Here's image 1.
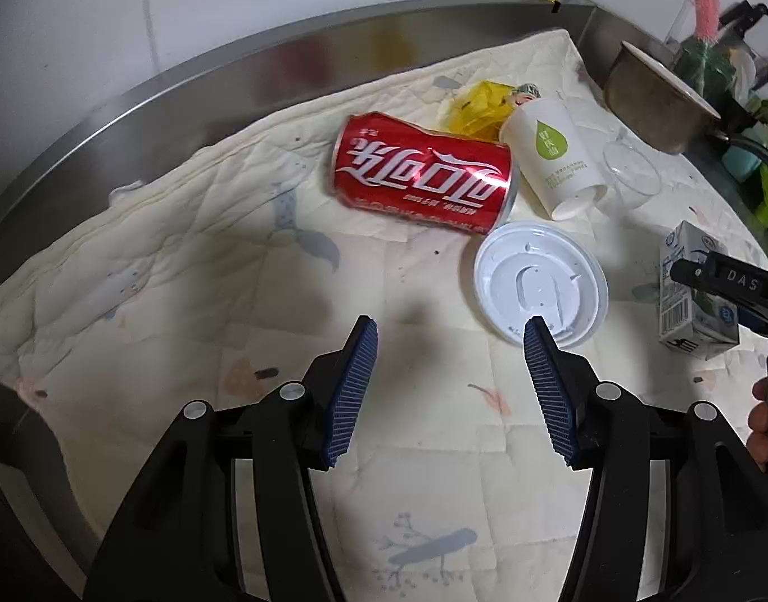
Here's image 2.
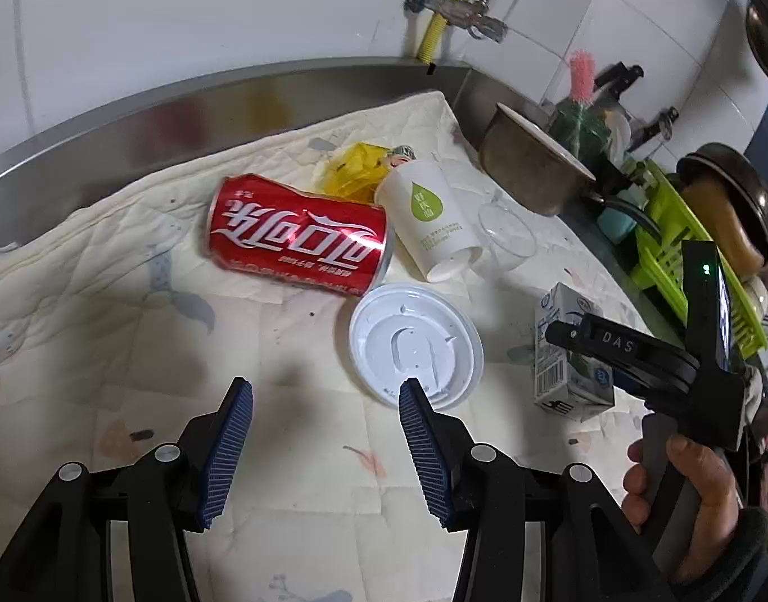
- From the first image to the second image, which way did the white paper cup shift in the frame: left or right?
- left
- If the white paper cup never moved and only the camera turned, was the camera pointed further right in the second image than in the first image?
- yes
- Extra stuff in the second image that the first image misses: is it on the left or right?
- right
